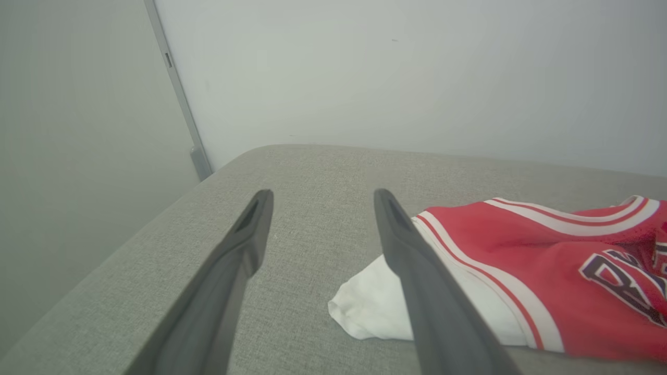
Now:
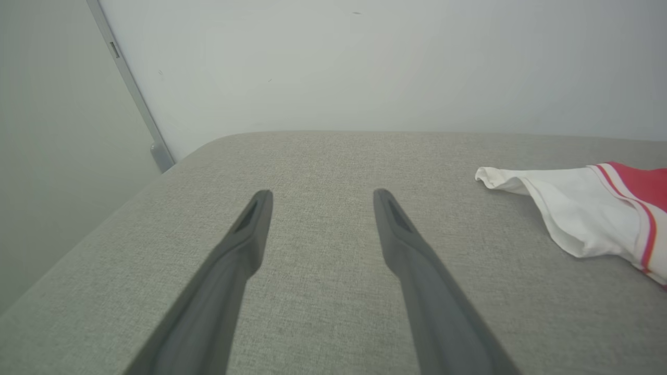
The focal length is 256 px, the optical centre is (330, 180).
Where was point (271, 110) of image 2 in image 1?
[305, 123]
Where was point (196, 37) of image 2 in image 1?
[243, 54]
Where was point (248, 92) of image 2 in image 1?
[286, 106]
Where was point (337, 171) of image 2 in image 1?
[371, 187]
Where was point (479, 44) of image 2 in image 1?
[511, 75]
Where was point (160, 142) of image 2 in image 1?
[199, 146]
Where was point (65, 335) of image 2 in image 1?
[134, 312]
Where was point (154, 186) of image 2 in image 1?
[204, 188]
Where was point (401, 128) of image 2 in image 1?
[428, 149]
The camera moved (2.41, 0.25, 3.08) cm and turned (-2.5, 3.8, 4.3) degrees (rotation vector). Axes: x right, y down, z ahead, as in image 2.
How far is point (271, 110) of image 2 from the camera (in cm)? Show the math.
In image 1: (305, 123)
Lens distortion: small
With the camera's turn undone = (305, 123) rotated by (2.5, -3.8, -4.3) degrees = (283, 113)
Shift in x = 283 − 271 = 12 px
Pixels from centre = 283 − 330 = -47 px
Depth = (focal length × move right − pixels from centre × move ahead) ÷ shift = (256 × 2.41 − (-47) × 3.08) ÷ 12 = (616.96 − (-144.76)) ÷ 12 = 761.72 ÷ 12 = 63.5 cm
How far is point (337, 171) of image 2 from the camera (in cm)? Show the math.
In image 1: (371, 187)
Lens distortion: small
With the camera's turn undone = (371, 187) rotated by (2.5, -3.8, -4.3) degrees = (354, 173)
Shift in x = 354 − 337 = 17 px
Pixels from centre = 354 − 330 = 24 px
Depth = (focal length × move right − pixels from centre × move ahead) ÷ shift = (256 × 2.41 − 24 × 3.08) ÷ 17 = (616.96 − 73.92) ÷ 17 = 543.04 ÷ 17 = 31.9 cm
